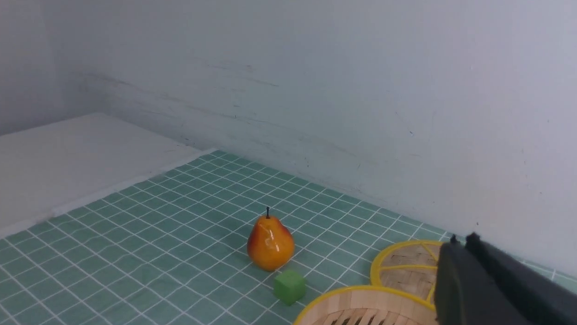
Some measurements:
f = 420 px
The depth gap between the steamer at 359,304 and the farther point at 200,251 is 18.6 cm.
The camera is separated from the point at 569,109 by 64.6 cm.
The camera sees the point at 59,113 at a depth of 148.5 cm.
